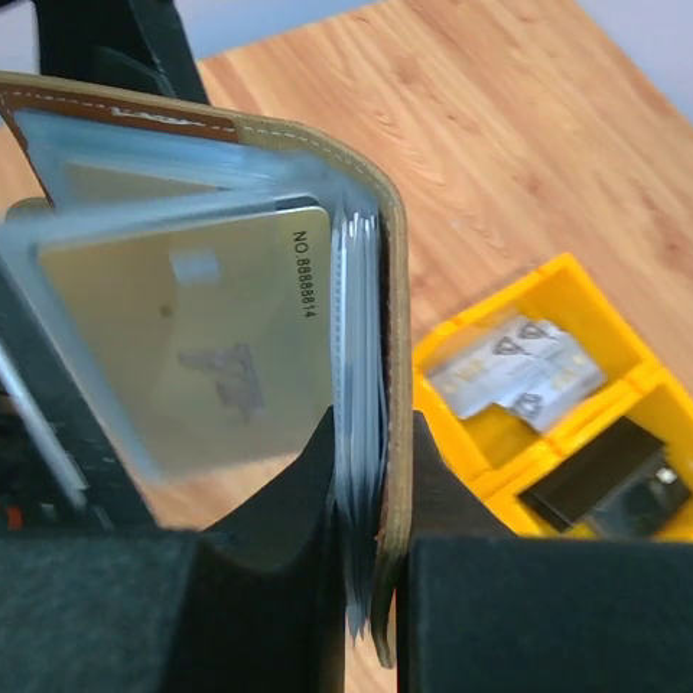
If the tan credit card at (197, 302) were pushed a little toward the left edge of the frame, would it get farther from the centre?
yes
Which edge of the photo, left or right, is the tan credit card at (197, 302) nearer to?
left
